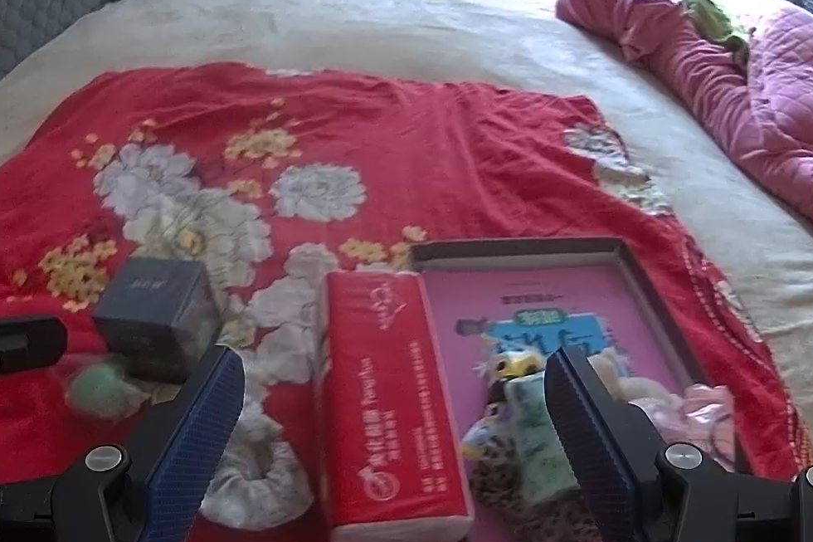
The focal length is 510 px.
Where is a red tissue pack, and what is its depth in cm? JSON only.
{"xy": [397, 498], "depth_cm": 22.8}
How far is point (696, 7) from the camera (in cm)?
95.6
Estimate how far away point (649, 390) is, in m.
0.328
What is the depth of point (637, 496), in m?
0.072
